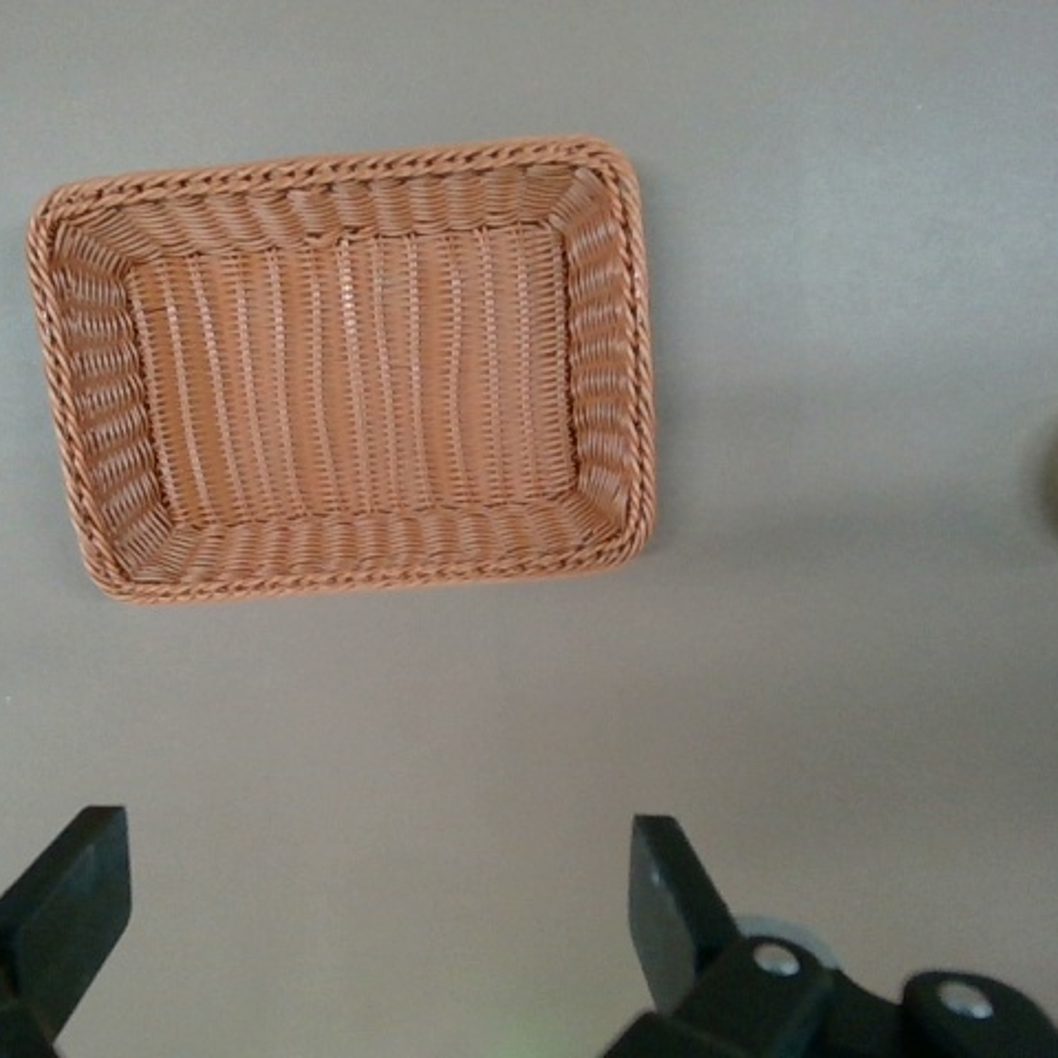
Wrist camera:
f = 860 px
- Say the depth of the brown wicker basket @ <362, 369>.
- 54.5cm.
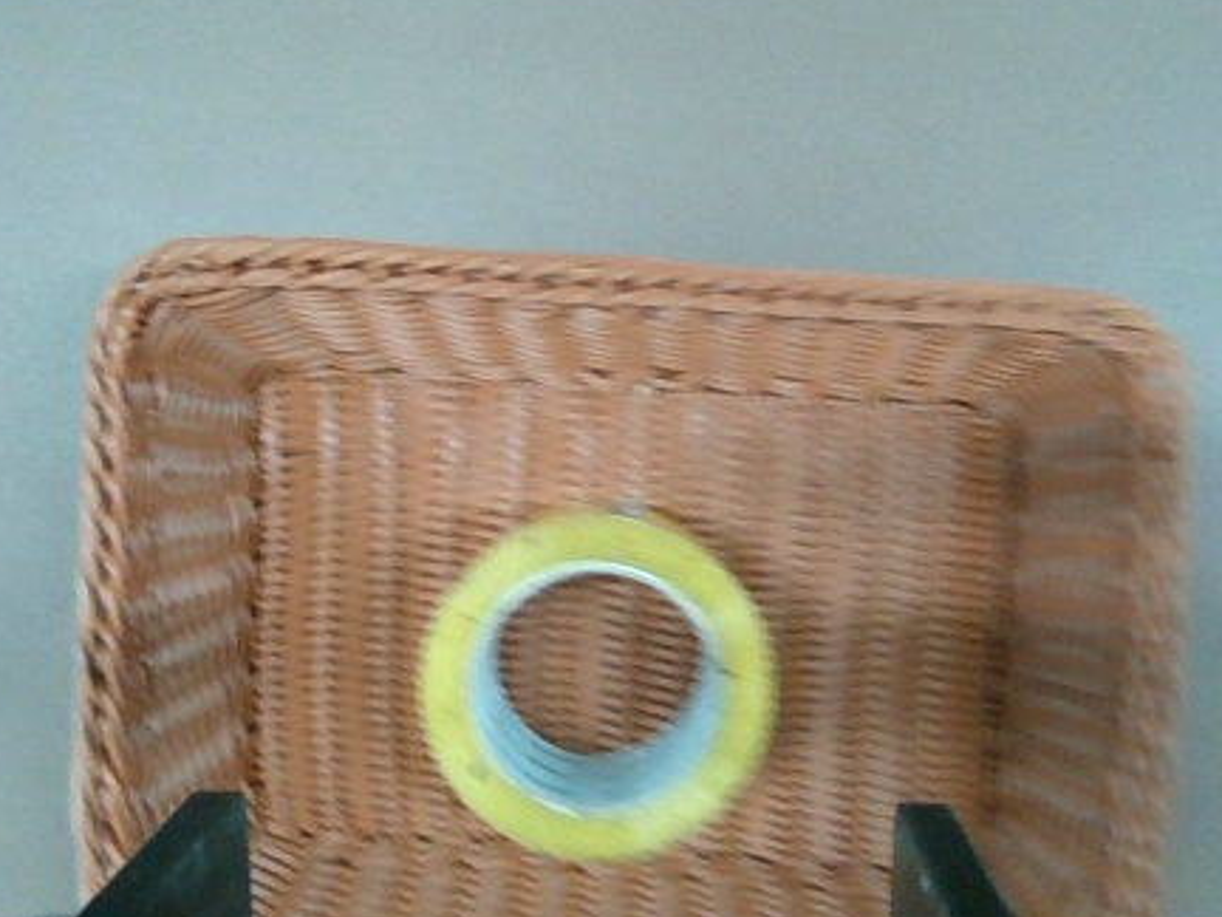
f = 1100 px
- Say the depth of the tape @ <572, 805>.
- 36.0cm.
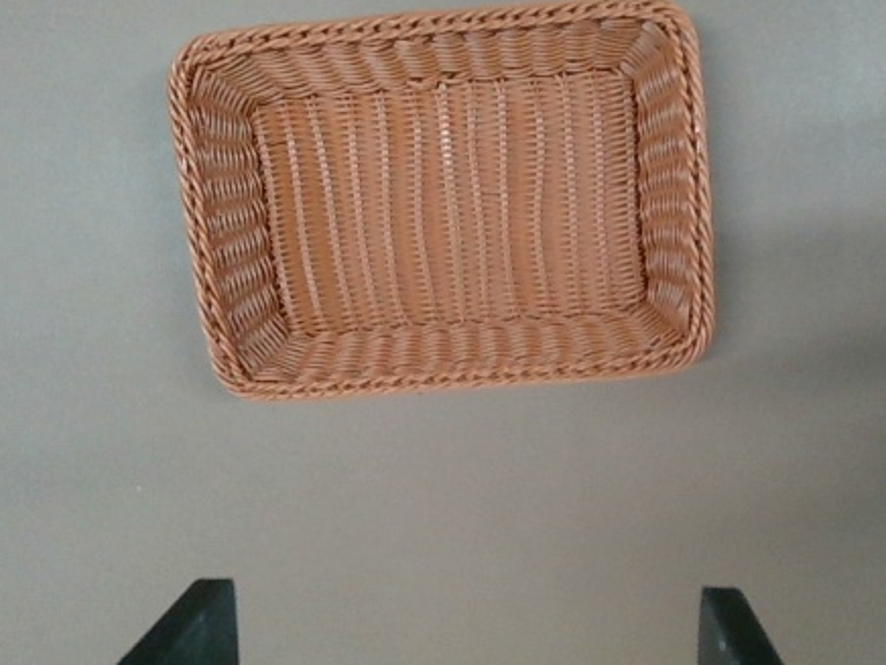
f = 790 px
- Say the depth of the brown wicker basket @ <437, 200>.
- 57.5cm.
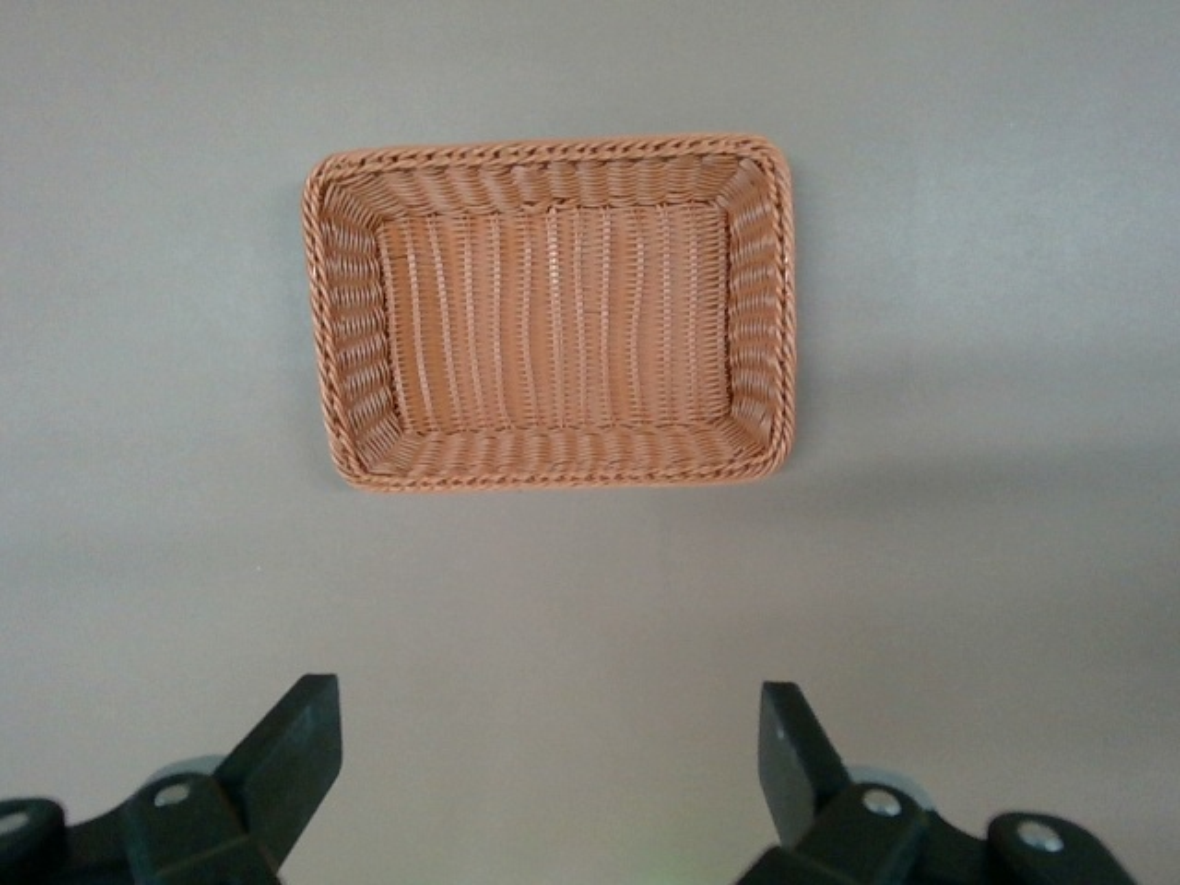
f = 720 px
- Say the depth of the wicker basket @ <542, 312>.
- 56.8cm.
